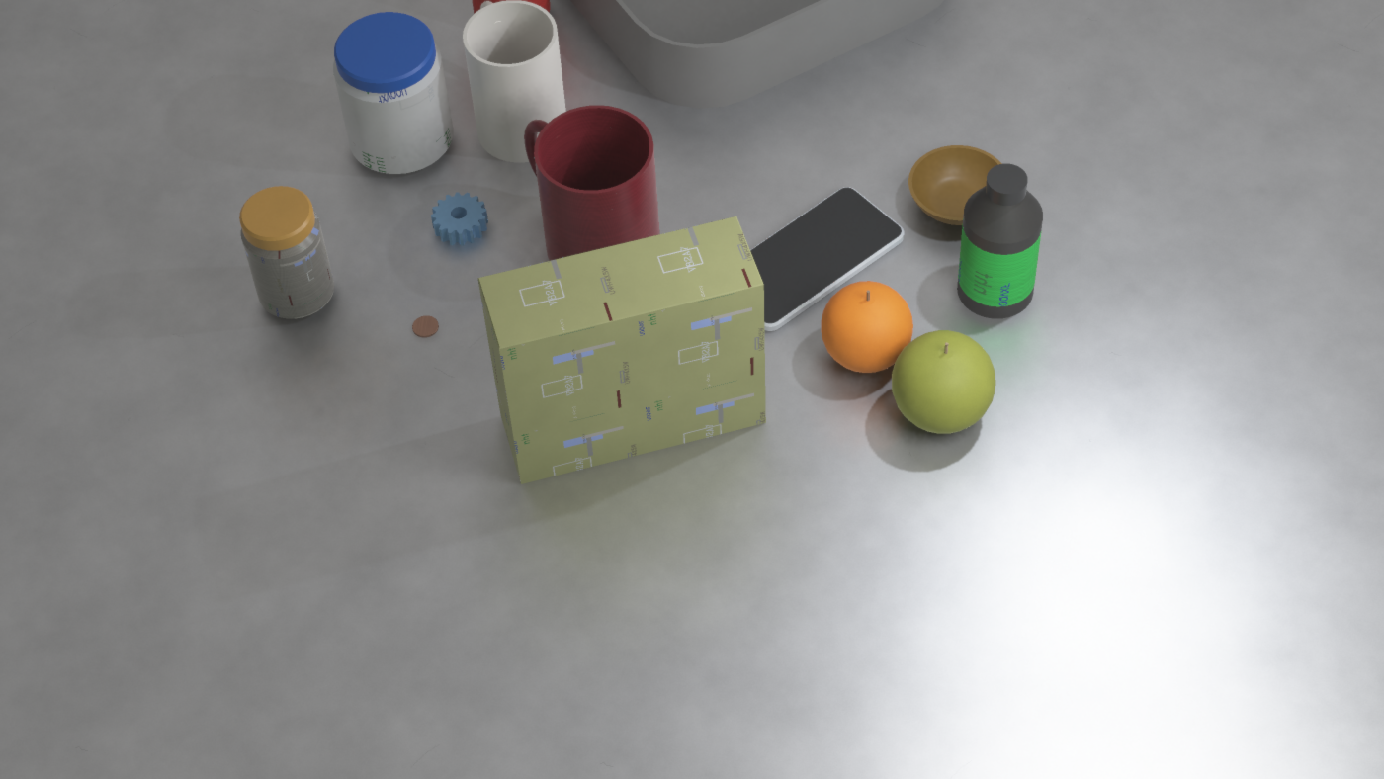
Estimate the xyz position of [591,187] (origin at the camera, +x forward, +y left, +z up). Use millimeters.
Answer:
(1875, 80, 161)

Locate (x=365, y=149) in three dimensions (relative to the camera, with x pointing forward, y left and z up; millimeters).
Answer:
(1900, 264, 194)

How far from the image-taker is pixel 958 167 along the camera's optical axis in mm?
1890

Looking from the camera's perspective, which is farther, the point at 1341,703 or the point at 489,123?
the point at 489,123

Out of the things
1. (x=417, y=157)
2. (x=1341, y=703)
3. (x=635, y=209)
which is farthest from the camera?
(x=417, y=157)

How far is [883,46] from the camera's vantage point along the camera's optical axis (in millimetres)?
1989

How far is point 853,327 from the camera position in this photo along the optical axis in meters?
1.735

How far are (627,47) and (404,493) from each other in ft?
1.505

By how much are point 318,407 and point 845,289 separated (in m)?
0.408

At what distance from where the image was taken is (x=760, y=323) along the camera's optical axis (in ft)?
5.444

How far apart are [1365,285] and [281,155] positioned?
87.5 centimetres

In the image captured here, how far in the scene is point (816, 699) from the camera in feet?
5.292

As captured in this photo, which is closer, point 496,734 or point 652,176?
point 496,734

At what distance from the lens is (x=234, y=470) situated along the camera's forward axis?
68.77 inches

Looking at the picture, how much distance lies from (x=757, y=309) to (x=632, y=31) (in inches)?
15.19

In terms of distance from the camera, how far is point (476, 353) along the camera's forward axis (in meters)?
1.805

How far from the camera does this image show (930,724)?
5.244 ft
